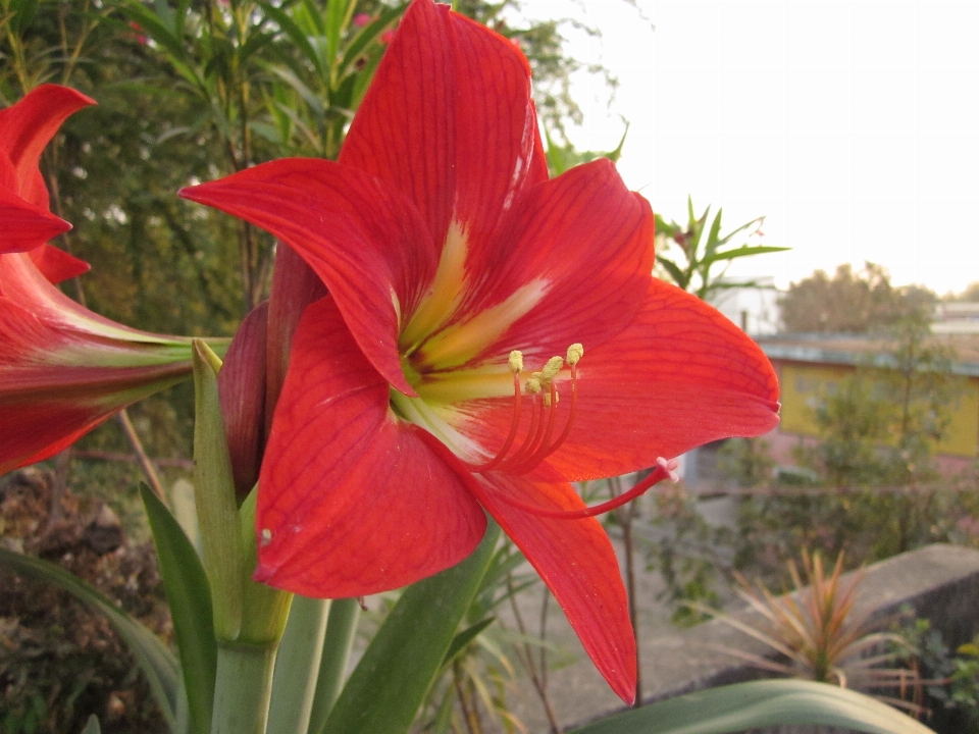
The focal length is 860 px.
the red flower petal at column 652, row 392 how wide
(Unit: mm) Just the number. 52
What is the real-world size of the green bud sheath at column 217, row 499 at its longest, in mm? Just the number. 70
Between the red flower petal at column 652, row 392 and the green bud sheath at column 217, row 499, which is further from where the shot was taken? red flower petal
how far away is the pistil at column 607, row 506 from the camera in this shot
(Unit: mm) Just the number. 208
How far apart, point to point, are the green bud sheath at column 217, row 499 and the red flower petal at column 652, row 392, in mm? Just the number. 129
